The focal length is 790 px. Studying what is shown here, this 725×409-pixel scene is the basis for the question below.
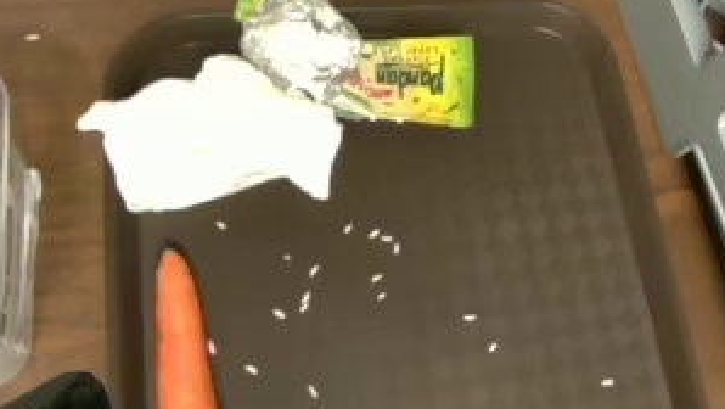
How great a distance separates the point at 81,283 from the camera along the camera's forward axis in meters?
0.42

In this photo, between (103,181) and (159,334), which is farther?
(103,181)

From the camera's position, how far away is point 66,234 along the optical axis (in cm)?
43.0

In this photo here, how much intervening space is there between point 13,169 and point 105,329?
0.10m

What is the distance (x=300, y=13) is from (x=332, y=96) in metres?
0.05

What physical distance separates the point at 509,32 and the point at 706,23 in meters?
0.12

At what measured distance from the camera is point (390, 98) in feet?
1.52

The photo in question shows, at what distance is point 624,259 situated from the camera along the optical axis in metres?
0.45

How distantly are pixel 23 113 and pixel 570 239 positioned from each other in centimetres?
30.8

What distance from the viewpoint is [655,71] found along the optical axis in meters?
0.48

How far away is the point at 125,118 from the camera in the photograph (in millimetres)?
418

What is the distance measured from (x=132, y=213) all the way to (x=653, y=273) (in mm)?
291

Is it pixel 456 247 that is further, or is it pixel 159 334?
pixel 456 247

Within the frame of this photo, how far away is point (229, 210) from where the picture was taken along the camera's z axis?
0.44 meters

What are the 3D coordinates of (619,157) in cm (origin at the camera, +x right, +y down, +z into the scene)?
(15.8, -2.9, 47.2)

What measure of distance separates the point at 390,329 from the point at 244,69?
0.16 m

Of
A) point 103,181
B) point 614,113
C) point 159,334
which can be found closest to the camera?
point 159,334

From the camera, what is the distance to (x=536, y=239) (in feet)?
1.48

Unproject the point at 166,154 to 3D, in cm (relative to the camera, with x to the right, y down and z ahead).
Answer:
(-9.8, -2.6, 42.4)

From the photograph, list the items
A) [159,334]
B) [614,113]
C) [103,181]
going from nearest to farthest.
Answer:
[159,334], [103,181], [614,113]

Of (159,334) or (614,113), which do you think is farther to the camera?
(614,113)

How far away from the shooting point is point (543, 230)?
45.4cm

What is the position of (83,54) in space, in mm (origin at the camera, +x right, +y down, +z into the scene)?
(-153, -84, 462)
